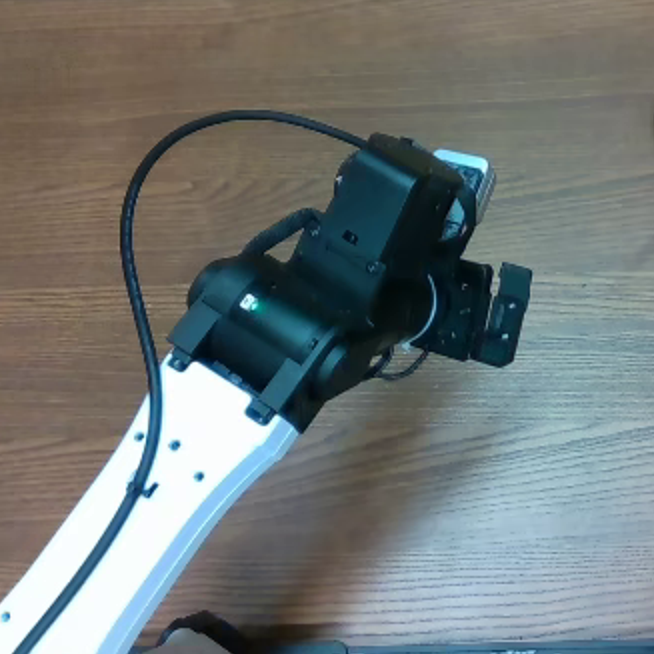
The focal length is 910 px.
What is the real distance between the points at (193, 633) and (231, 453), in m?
0.326
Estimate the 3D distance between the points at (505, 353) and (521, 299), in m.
0.037
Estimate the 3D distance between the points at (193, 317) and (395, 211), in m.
0.111
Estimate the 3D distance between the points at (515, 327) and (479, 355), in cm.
3.1
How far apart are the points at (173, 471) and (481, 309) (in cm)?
23.4
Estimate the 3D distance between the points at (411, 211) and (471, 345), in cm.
13.3
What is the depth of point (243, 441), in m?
0.410
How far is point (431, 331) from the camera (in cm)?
58.5
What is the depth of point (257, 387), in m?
0.416
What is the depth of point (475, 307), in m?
0.580
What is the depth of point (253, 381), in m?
0.417
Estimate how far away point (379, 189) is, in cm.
46.2
